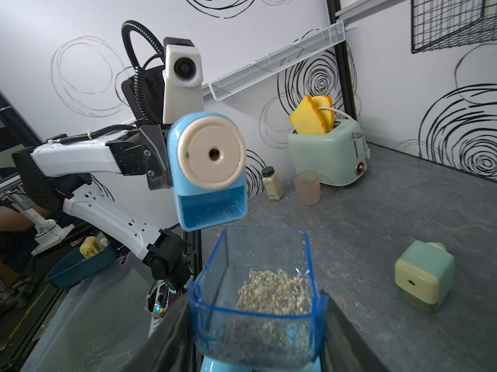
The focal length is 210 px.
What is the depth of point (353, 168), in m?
0.60
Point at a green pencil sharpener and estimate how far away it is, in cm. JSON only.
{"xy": [425, 266], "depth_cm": 30.2}
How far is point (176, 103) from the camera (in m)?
0.24
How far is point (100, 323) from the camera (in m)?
0.56
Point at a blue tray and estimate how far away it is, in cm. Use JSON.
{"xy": [73, 269], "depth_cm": 73.6}
